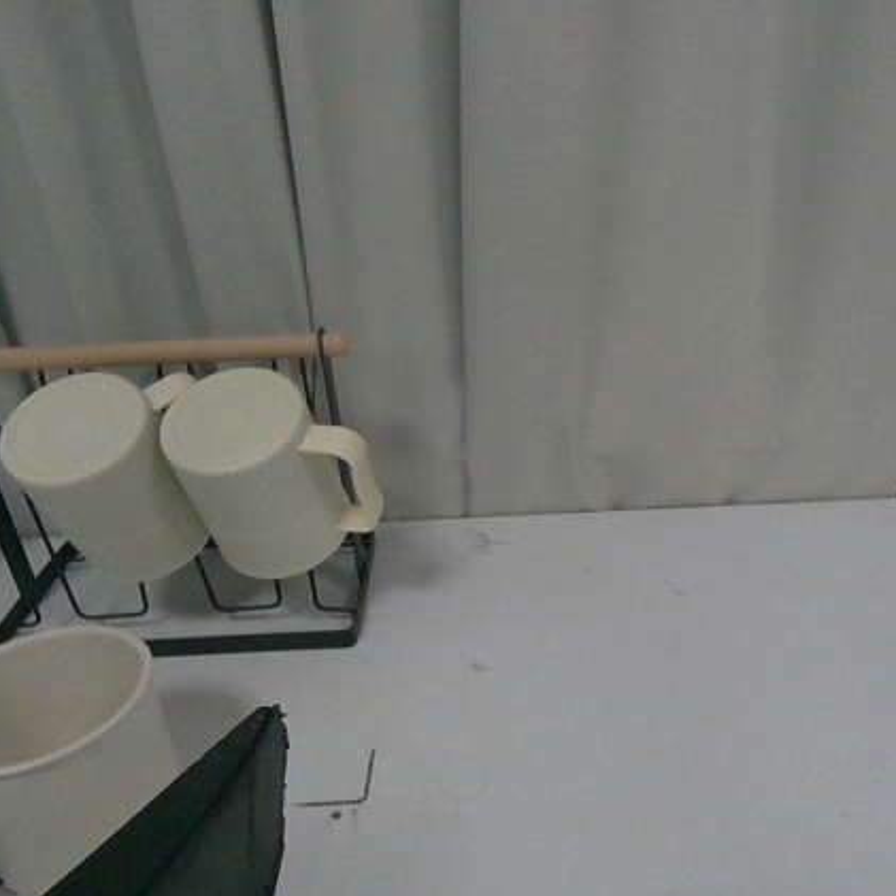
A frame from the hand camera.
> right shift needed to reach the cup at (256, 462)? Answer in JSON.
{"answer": false}
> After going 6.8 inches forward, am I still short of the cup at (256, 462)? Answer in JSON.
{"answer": true}
